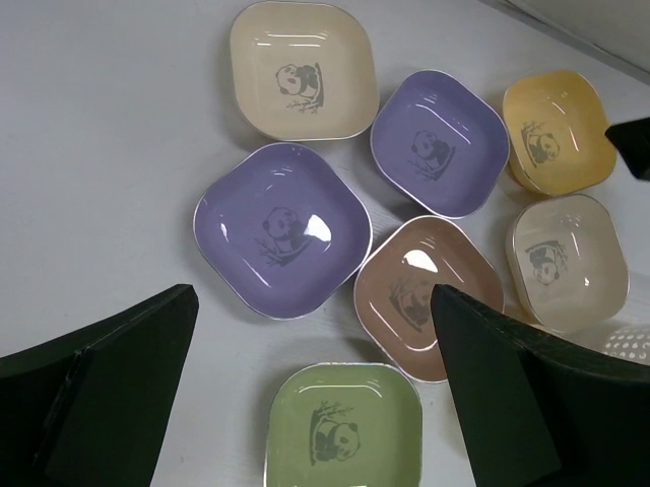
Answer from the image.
<question>I want to know how far the green plate @ (346, 420) is from the camera.
A. 0.637 m B. 1.770 m C. 1.061 m D. 0.382 m</question>
<answer>D</answer>
<question>In the actual world, the green plate @ (346, 420) is how far from the purple plate @ (282, 228)?
A. 0.505 m B. 0.196 m C. 0.315 m</question>
<answer>B</answer>
<question>dist the yellow plate @ (554, 114) to the cream plate @ (303, 66)?
A. 0.052 m B. 0.319 m C. 0.175 m D. 0.095 m</question>
<answer>B</answer>
<question>Determine the physical width of the purple plate @ (282, 228).
A. 0.038 m B. 0.073 m C. 0.141 m D. 0.271 m</question>
<answer>C</answer>
